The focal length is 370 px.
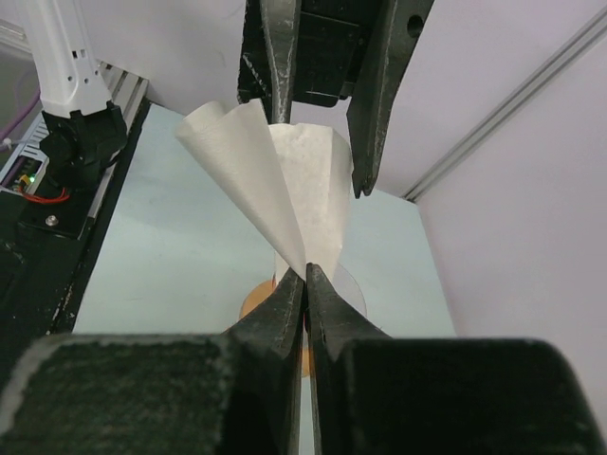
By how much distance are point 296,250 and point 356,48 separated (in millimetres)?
122

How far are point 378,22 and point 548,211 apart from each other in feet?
2.167

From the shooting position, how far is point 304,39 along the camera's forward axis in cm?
19.8

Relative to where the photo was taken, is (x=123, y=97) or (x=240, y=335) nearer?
(x=240, y=335)

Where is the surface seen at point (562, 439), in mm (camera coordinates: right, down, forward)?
(20, 17, 29)

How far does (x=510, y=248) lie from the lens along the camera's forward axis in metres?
0.738

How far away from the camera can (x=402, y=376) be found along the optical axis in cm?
3.2

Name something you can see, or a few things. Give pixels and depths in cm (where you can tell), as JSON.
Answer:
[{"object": "dripper", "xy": [254, 299]}, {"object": "filter", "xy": [303, 181], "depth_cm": 16.7}]

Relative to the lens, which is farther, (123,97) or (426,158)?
(426,158)

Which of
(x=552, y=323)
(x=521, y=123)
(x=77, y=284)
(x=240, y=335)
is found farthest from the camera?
(x=521, y=123)

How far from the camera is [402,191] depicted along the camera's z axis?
103.3 cm

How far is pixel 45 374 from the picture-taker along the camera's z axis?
0.033m

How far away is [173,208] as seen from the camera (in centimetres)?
61.5

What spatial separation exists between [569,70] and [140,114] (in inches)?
33.22

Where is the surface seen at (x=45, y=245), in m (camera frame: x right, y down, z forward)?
(-0.343, 0.021, 0.479)

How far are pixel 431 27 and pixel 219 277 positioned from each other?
601 millimetres

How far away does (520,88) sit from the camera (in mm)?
798

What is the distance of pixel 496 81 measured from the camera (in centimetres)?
78.9
